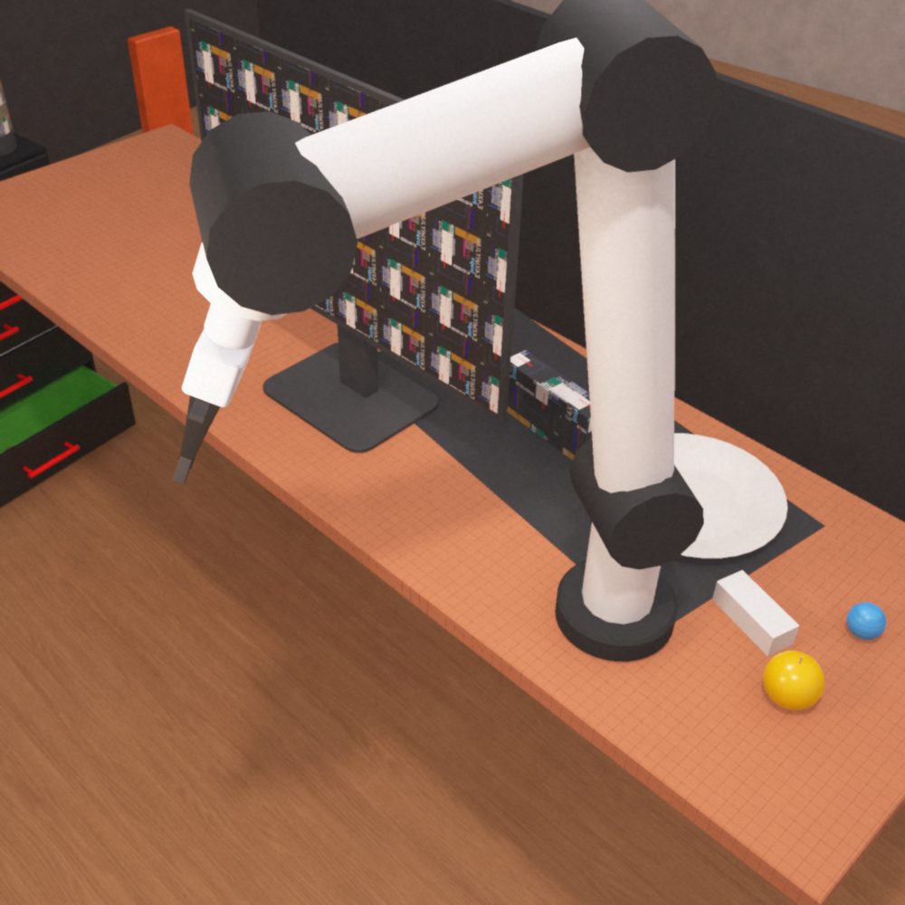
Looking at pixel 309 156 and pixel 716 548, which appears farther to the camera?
pixel 716 548

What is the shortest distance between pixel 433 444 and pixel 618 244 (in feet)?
2.151

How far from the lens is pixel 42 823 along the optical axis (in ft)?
6.274

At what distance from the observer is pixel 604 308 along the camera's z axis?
98.6 centimetres

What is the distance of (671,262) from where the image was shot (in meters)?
0.967

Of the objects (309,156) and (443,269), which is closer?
(309,156)

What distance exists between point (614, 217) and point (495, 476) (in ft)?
2.060

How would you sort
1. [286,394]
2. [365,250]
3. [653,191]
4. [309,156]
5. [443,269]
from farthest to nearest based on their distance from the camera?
[286,394]
[365,250]
[443,269]
[653,191]
[309,156]

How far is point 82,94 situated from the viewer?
375.5 centimetres

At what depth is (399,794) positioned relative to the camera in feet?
6.466

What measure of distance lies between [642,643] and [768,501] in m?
0.322

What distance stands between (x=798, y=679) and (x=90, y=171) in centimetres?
162.7

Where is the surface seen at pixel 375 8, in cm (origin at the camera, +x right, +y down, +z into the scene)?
(-14.4, -82.7, 209.1)

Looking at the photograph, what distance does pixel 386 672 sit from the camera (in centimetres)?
217.4

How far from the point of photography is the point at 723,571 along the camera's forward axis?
1.374 m

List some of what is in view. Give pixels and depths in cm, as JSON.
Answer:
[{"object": "box", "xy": [548, 404], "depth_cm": 151.8}]

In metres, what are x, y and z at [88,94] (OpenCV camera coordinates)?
(-1.225, -1.203, 3.772)

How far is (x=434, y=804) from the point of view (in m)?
1.956
